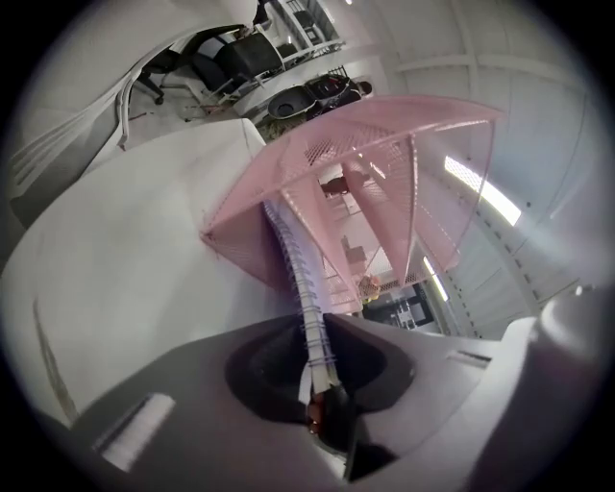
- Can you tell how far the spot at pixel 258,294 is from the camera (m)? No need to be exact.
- about 0.15m
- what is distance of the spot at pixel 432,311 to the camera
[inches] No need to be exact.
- about 134in
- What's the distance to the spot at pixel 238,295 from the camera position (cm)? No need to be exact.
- about 13cm
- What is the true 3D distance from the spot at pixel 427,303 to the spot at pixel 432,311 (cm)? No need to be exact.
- about 34cm
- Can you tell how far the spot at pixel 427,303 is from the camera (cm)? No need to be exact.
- about 367cm
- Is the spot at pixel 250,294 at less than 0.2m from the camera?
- yes
